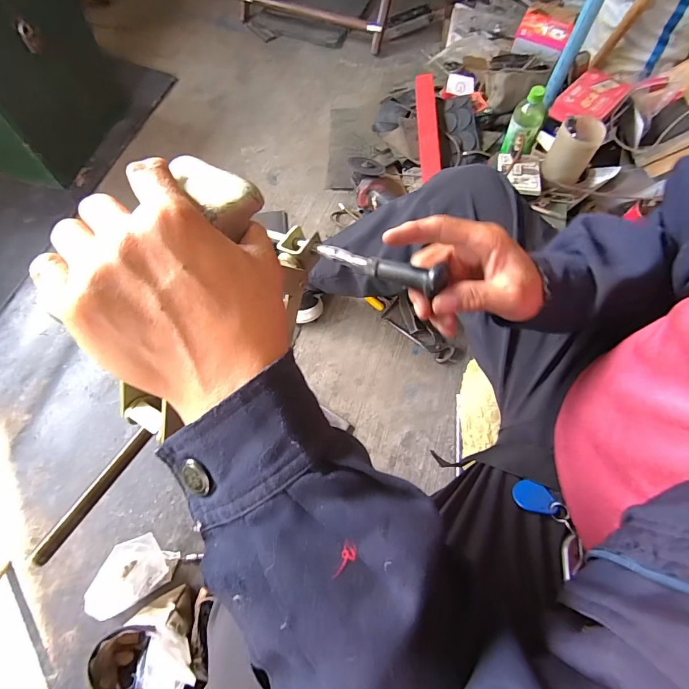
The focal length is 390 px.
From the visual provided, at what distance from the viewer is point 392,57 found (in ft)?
4.071

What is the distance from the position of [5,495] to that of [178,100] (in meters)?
1.088

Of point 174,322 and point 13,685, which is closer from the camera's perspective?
point 174,322

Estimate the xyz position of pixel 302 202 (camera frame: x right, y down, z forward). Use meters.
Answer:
(-0.109, -0.376, 1.027)

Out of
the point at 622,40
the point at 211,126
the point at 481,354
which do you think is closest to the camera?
the point at 481,354

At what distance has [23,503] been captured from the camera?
68.2 centimetres

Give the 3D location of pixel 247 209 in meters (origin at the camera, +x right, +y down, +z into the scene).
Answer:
(-0.059, -0.082, 0.236)

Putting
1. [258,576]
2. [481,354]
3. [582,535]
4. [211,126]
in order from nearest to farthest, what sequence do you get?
[258,576], [582,535], [481,354], [211,126]

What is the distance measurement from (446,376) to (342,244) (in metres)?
0.338

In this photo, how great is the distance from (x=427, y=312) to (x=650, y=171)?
733 millimetres

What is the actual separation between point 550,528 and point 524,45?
1.149 meters

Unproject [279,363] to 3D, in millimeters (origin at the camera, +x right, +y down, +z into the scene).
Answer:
(-32, 9, 189)

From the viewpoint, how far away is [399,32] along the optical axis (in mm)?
1238

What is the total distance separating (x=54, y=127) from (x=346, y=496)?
1144mm

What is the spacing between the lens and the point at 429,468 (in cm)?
73.1

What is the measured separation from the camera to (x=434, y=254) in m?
0.332

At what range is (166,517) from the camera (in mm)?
684

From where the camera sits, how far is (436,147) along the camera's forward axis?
0.915 m

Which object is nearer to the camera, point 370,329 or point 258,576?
point 258,576

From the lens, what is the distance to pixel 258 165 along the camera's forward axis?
3.548ft

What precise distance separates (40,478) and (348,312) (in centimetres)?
65.8

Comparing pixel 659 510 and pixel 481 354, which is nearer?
pixel 659 510

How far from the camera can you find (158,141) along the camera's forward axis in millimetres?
1107
